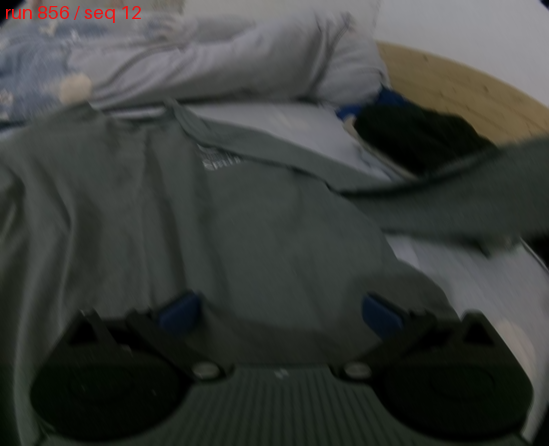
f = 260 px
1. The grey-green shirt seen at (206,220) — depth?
20.4 cm.
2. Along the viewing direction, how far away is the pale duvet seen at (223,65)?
It's roughly 46.6 cm from the lens.
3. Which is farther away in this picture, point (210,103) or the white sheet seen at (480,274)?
I think point (210,103).
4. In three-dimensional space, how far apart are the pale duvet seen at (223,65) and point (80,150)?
About 38.0 cm.
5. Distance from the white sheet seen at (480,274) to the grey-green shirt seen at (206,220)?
I get 31.0 cm.
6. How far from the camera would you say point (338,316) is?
Somewhere near 15.9 cm.
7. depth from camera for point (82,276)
12.8 cm, roughly.
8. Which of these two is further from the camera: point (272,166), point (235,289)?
Point (272,166) is more distant.
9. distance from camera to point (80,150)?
Roughly 21.8 cm from the viewpoint.
